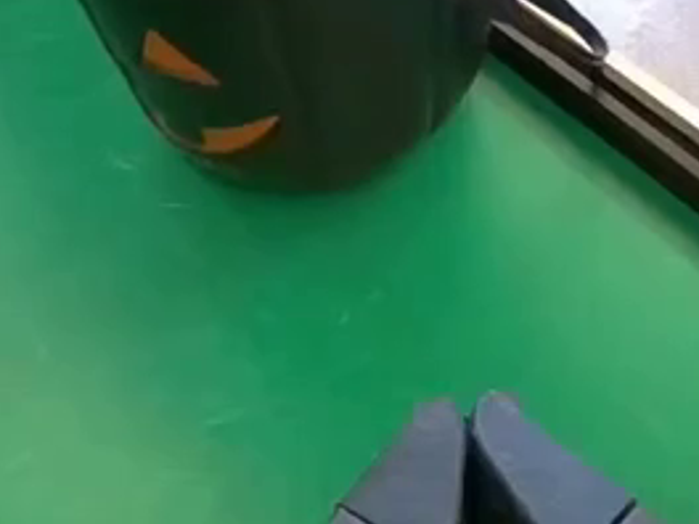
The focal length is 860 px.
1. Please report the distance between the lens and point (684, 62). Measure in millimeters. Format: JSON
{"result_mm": 1536}
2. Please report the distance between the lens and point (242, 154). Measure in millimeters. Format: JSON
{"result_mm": 328}
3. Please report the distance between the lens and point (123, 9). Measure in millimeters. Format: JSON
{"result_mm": 271}
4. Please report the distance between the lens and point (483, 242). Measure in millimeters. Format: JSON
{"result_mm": 344}
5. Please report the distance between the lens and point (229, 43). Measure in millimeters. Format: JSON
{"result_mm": 269}
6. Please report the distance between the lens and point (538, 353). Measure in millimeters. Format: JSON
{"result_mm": 315}
